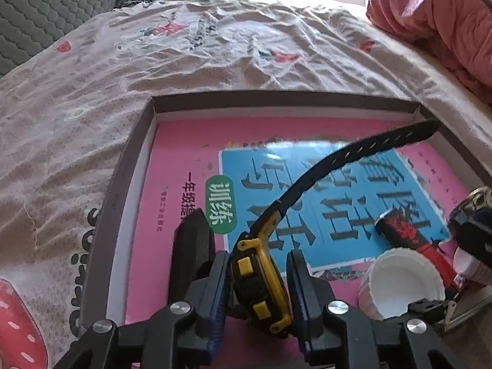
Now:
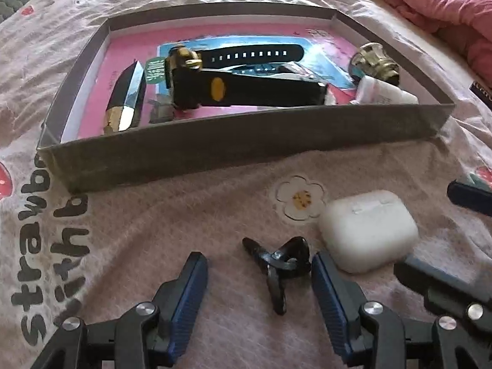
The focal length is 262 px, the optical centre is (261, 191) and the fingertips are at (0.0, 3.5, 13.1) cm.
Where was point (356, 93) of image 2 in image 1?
[454, 255]
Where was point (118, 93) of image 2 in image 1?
[182, 268]
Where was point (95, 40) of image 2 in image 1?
[137, 134]
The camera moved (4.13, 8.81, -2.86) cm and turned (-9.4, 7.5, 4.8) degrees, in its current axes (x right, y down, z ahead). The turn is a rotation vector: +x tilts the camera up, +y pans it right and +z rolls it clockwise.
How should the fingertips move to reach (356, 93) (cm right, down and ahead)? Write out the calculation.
In image 1: (454, 255)
Lens distortion: too large to triangulate
Depth by eye ≈ 18.9 cm
Right of the camera ≈ 7.6 cm
Down from the camera ≈ -7.9 cm
From the fingertips = (right, down, depth) - fingertips = (7.6, -7.9, 18.9) - (0.0, 3.5, 13.1) = (7.6, -11.4, 5.8) cm
Between the fingers? no
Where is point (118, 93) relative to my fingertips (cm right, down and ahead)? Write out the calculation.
In image 1: (182, 268)
Lens distortion: too large to triangulate
Depth by eye ≈ 13.9 cm
Right of the camera ≈ -9.0 cm
Down from the camera ≈ -6.2 cm
From the fingertips = (right, down, depth) - fingertips = (-9.0, -6.2, 13.9) - (0.0, 3.5, 13.1) = (-9.0, -9.7, 0.8) cm
Between the fingers? no
